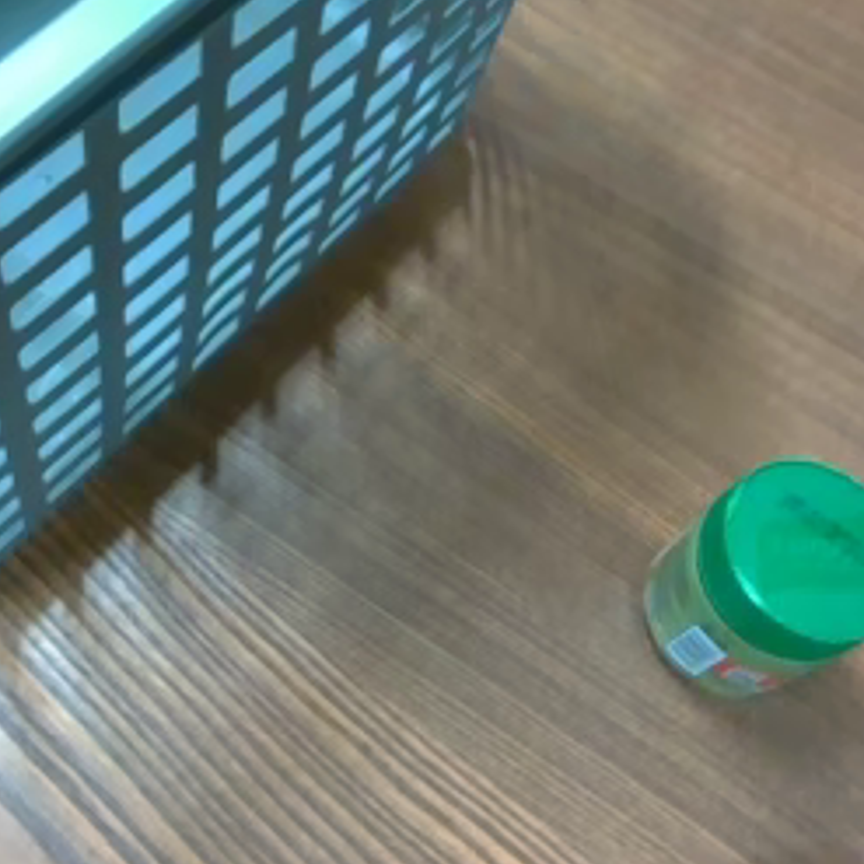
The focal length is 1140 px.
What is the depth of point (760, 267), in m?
0.544
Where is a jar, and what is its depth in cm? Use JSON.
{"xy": [778, 582], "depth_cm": 37.4}
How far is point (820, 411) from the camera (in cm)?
50.9
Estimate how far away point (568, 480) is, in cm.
47.6
